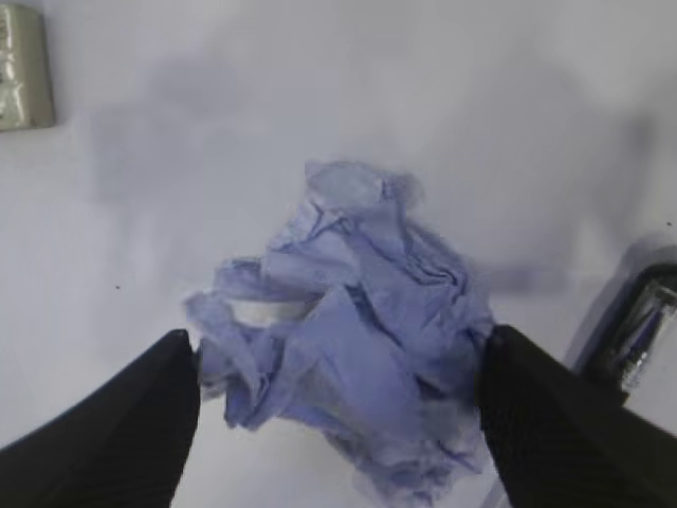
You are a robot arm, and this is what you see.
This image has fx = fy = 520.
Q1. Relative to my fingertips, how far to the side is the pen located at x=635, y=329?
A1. right by 8.1 centimetres

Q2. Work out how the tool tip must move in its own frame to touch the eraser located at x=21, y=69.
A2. left by 8.1 centimetres / up by 5.6 centimetres / forward by 4.4 centimetres

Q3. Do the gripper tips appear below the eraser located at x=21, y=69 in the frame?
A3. yes

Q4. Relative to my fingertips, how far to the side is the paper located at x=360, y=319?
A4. right by 0.5 centimetres

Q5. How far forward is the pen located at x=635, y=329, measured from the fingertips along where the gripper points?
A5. 1.6 centimetres

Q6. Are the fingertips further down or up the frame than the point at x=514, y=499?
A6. up

